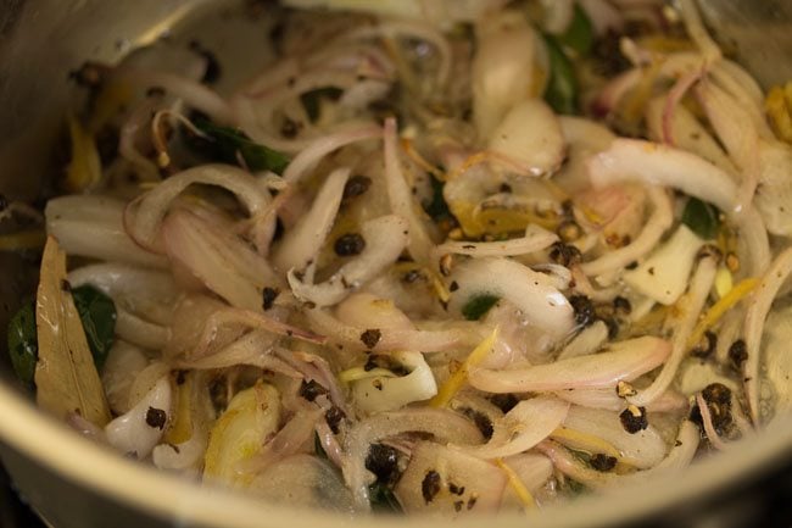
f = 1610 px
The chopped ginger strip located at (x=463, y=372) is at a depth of 29 cm.
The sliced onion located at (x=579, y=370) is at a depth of 29 cm.
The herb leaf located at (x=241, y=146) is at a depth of 33 cm.
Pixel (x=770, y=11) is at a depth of 34 cm.
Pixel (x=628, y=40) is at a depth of 34 cm.
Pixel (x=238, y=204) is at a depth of 32 cm.
